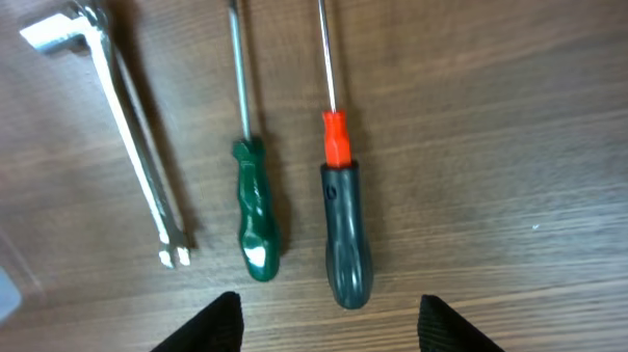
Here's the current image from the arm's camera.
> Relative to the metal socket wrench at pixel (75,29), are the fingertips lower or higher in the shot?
Lower.
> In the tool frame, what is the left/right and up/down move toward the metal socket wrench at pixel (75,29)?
4.1in to the left, 2.9in up.
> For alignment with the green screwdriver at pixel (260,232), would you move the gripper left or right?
Left.
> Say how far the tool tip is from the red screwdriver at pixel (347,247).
2.3in.
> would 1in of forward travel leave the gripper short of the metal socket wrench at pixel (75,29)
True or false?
True.
